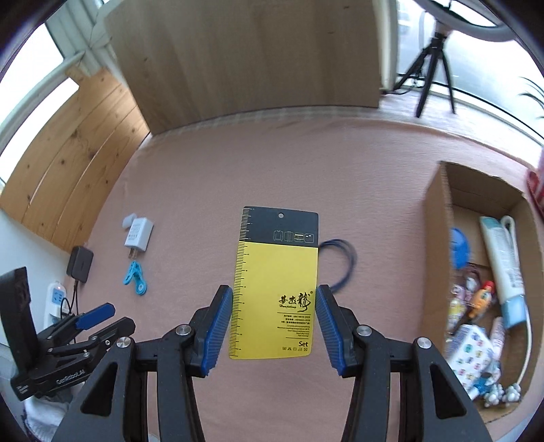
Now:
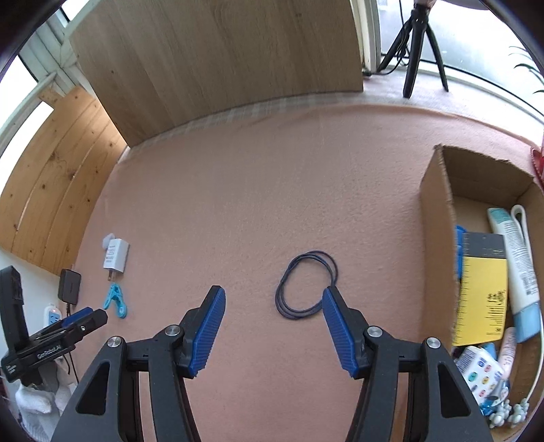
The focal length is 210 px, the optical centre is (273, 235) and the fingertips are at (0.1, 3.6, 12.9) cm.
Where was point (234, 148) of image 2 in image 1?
[263, 146]
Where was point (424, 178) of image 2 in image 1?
[429, 188]
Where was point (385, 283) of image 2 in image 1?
[393, 270]
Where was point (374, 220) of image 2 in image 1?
[386, 218]
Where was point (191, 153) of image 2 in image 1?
[219, 146]
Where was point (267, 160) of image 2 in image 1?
[294, 160]
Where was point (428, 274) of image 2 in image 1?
[428, 266]
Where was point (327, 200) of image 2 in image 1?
[347, 199]
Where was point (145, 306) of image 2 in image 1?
[165, 284]
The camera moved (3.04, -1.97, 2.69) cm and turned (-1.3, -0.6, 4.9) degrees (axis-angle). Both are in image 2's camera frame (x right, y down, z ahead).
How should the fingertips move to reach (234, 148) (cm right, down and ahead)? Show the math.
Same point in image 1: (263, 146)
Lens distortion: too large to triangulate
Depth by eye ≈ 26.8 cm
Right of the camera ≈ -5.3 cm
Down from the camera ≈ -12.0 cm
Offset = (right, down, depth) - fingertips = (-5.3, -12.0, 26.8) - (0.1, 3.6, 12.9) = (-5.4, -15.6, 13.9) cm
Between the fingers? no
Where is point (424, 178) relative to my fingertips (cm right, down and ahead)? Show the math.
Same point in image 1: (429, 188)
Lens distortion: too large to triangulate
Depth by eye ≈ 15.6 cm
Right of the camera ≈ 14.3 cm
Down from the camera ≈ -5.4 cm
Offset = (right, down, depth) - fingertips = (14.3, -5.4, 15.6) - (0.1, 3.6, 12.9) = (14.2, -9.0, 2.7) cm
Between the fingers? no
